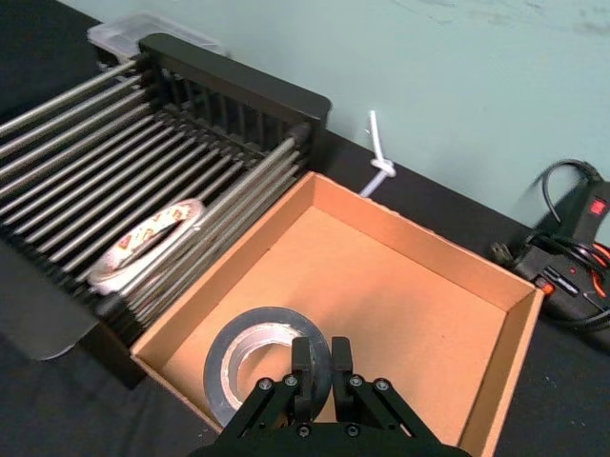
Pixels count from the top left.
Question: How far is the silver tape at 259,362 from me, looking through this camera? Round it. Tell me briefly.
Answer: Depth: 26 centimetres.

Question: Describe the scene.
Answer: An open cardboard box sits on a black surface, with a roll of gray tape inside near a black gripper. To its left is a black device with a row of metal rollers and a patterned, ring-like object resting on them. A pale wall runs behind, with a white strip near it and black cables with a red switch on the right.

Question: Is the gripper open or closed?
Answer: Slightly open

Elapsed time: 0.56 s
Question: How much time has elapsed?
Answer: The elapsed time is 0.56 s.

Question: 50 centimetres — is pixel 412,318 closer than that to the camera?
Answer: Yes.

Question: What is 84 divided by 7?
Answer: 84 divided by 7 is 12.

